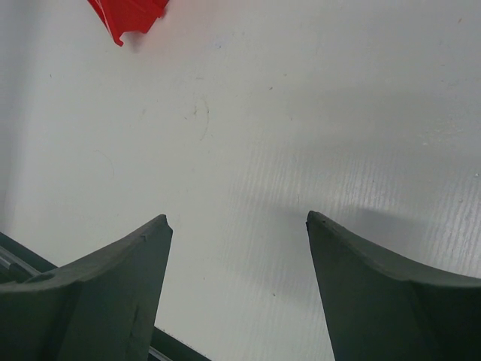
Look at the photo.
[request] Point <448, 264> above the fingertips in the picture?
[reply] No.
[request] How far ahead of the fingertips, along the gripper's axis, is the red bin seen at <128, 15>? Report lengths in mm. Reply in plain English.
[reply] The forward distance from the fingertips along the gripper's axis to the red bin seen at <128, 15> is 264 millimetres.
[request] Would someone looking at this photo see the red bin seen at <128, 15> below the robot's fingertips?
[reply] No.
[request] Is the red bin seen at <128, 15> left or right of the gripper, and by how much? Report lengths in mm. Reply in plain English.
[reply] The off-center distance of the red bin seen at <128, 15> from the gripper centerline is 124 millimetres left.
